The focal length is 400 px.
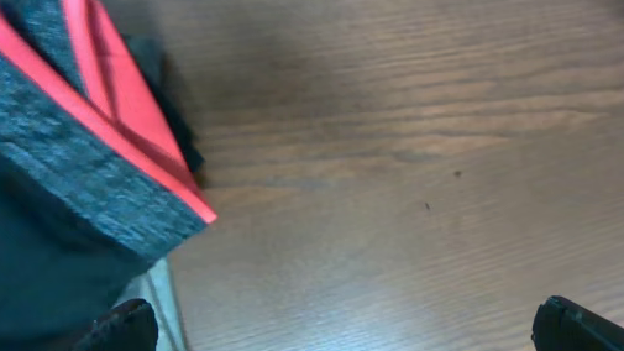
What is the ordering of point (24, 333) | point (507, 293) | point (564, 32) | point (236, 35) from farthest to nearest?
point (564, 32) → point (236, 35) → point (507, 293) → point (24, 333)

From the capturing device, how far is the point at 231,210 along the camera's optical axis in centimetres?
30.3

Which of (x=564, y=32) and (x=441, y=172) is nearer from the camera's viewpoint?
(x=441, y=172)

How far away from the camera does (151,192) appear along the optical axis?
22.4cm

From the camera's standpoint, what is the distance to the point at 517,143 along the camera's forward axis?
331 mm

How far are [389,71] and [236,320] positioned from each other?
0.229 meters

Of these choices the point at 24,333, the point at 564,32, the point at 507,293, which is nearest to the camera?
the point at 24,333

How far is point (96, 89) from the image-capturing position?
217 millimetres

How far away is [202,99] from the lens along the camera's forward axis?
31.8 cm

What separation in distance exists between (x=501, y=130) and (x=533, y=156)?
0.117 ft

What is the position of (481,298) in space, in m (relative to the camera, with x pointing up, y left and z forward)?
(-0.096, -0.132, 0.302)

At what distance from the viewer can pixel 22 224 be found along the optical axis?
0.199 metres

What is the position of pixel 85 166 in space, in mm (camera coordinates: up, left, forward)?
(5, 114, 213)

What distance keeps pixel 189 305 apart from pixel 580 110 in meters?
0.364

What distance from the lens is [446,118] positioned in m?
0.330

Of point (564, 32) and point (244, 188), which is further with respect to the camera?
point (564, 32)

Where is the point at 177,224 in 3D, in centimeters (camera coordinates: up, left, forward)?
(-2.8, 7.5, 23.3)

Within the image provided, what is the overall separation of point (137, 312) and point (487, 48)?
35.3cm

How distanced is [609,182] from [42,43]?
16.38 inches

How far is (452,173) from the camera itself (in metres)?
0.321

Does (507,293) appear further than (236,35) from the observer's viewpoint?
No

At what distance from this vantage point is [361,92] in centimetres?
32.9

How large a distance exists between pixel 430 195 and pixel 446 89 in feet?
0.309
